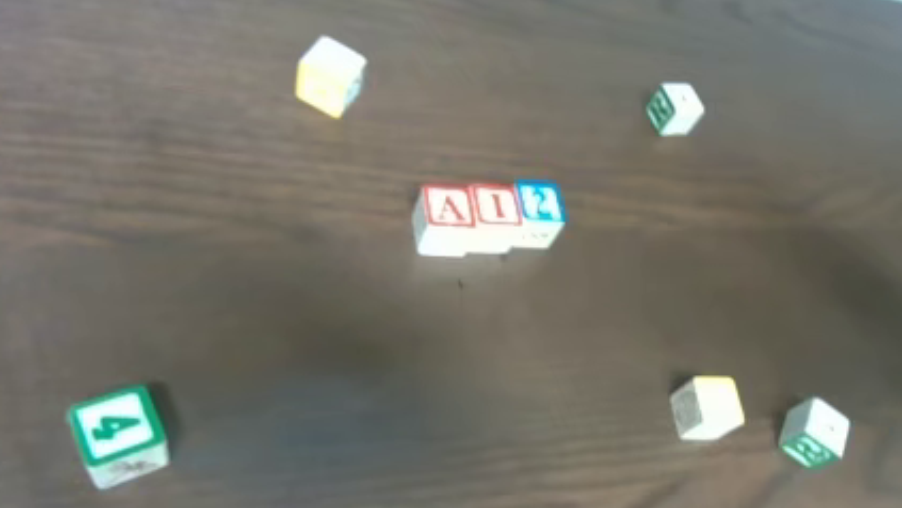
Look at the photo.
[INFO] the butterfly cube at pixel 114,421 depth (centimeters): 29
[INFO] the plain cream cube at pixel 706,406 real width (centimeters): 4
